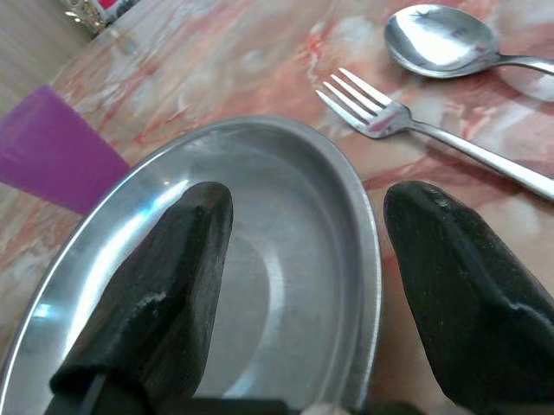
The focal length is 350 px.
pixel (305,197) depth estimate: 0.162 meters
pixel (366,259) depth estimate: 0.102 meters
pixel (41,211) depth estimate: 0.356 meters
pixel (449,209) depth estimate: 0.075 meters
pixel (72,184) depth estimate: 0.235 meters
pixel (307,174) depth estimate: 0.159 meters
